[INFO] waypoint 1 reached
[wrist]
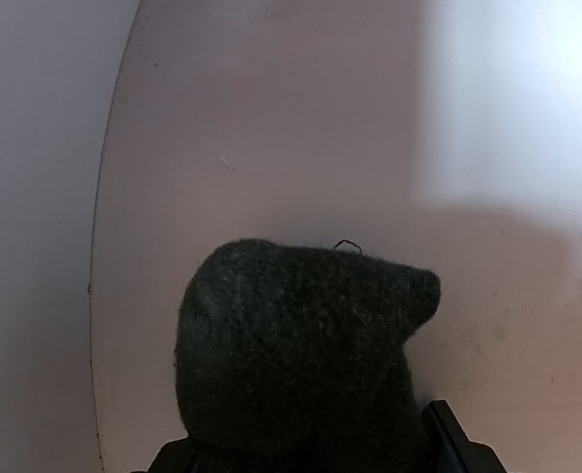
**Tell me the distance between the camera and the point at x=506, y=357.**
4.1 inches.

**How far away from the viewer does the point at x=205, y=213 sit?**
4.7 inches.

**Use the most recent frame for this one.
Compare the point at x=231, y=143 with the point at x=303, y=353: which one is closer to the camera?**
The point at x=303, y=353.

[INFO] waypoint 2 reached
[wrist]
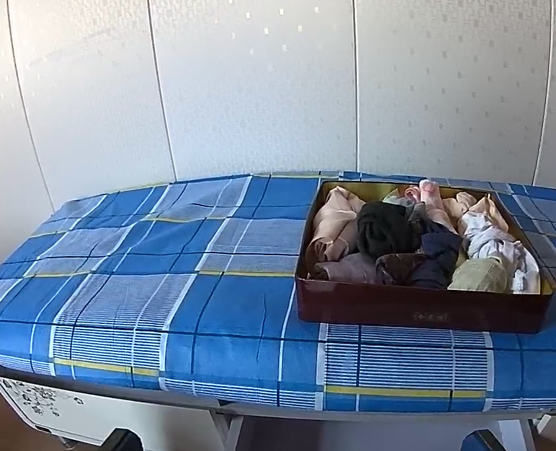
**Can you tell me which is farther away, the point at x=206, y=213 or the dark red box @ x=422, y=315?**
The point at x=206, y=213.

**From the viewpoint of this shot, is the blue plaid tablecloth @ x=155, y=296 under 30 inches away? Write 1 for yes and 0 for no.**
1

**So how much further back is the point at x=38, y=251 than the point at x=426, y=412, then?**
12.3 inches.

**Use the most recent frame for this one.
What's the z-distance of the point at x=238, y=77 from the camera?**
28.9 inches.

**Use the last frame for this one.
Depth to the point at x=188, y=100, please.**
30.2 inches.

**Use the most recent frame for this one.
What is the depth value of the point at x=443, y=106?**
27.4 inches.

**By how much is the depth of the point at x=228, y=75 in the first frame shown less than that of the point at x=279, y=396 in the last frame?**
9.6 inches.

